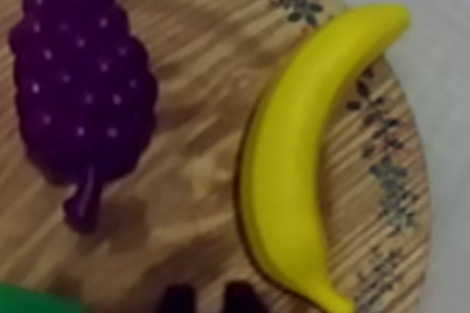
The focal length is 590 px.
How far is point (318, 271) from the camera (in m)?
0.274
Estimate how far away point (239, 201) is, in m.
0.300
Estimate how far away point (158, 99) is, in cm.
30.6
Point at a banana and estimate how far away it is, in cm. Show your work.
Location: (283, 233)
Endpoints: (287, 288), (339, 15)
Apparent size = √((339 - 287)² + (288 - 15)²) = 278 px
Real size ≈ 13.7 cm
Distance = focal length · real size / apparent size = 590 · 13.7 / 278 = 29.1 cm
